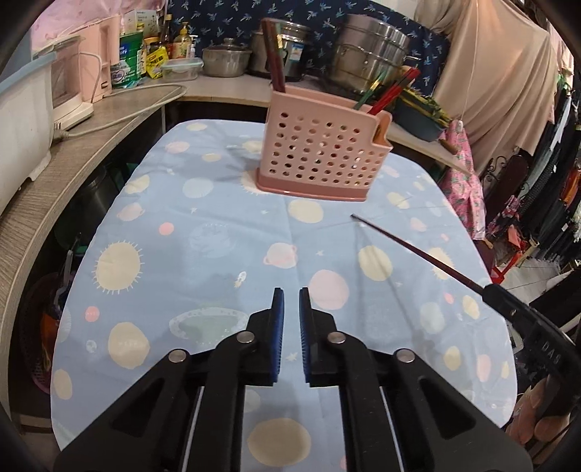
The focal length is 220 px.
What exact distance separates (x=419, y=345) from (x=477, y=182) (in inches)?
41.46

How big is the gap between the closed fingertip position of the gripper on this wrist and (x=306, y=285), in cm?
10.8

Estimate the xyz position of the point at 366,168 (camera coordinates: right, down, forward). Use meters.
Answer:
(0.111, -0.100, 0.310)

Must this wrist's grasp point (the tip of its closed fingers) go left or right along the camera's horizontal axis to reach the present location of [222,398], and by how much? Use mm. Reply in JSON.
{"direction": "left", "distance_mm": 19}

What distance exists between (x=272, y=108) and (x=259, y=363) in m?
0.255

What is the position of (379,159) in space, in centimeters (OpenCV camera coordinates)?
(13.0, -11.2, 30.0)

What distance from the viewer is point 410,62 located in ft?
2.466

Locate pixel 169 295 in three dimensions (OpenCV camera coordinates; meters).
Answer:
(-0.121, 0.059, 0.192)

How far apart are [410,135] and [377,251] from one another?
0.625 meters

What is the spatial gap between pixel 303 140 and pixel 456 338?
1.117ft

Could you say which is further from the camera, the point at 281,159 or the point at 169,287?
the point at 281,159

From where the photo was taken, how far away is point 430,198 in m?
0.436

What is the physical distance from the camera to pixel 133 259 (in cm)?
20.3

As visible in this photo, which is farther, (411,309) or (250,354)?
(411,309)

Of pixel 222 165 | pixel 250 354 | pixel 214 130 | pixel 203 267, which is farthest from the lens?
pixel 214 130

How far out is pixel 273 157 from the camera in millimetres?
284

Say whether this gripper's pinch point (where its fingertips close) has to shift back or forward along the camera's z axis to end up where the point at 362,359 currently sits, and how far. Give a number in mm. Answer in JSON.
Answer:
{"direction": "back", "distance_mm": 67}

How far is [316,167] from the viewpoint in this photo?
0.295m

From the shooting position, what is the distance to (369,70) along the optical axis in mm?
582

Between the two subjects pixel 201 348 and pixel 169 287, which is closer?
pixel 201 348

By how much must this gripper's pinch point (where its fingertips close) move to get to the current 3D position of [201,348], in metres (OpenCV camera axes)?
(-0.080, 0.066, 0.039)

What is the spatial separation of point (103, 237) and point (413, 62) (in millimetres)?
1336

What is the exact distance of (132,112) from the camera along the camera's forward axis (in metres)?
0.301

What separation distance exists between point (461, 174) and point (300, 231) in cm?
94.6

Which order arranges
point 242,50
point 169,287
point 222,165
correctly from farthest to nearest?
1. point 242,50
2. point 222,165
3. point 169,287

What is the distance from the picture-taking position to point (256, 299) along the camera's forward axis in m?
0.214

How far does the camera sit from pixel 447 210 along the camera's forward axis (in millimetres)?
427
